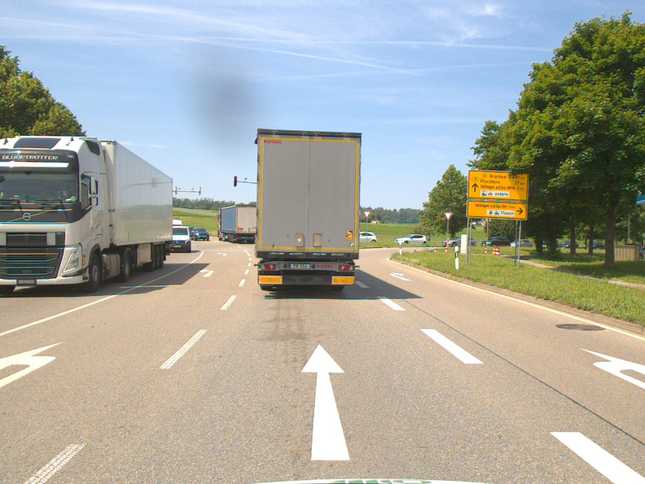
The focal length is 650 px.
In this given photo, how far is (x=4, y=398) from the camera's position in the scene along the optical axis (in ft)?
20.3

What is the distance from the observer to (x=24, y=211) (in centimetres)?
1629

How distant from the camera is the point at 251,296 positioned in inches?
646

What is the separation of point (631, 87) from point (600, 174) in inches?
191

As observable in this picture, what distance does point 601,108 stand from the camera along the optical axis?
24.9 metres

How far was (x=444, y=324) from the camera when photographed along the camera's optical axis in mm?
11684

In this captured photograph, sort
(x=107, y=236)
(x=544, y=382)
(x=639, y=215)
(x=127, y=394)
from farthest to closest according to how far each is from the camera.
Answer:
(x=639, y=215) > (x=107, y=236) > (x=544, y=382) > (x=127, y=394)

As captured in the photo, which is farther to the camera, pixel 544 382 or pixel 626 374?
pixel 626 374

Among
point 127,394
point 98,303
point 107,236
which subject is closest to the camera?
point 127,394

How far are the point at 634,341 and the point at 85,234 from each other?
1276 cm

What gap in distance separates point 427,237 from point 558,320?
6350 centimetres

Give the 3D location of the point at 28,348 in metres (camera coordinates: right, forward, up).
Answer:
(-3.93, 8.86, -1.36)

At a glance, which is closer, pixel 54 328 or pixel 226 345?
pixel 226 345

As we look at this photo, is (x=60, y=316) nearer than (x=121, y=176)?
Yes

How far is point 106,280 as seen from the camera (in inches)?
721

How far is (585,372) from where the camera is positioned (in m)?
7.50

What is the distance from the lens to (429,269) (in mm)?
29200

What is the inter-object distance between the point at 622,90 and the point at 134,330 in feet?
81.6

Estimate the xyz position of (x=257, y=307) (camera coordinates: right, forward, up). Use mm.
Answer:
(-1405, 14119, -1338)

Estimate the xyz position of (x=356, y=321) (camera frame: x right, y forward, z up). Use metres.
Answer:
(0.63, 11.88, -1.39)

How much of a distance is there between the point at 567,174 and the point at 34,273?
2047 cm

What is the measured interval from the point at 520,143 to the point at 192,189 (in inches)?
1963

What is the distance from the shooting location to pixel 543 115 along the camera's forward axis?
2909 cm
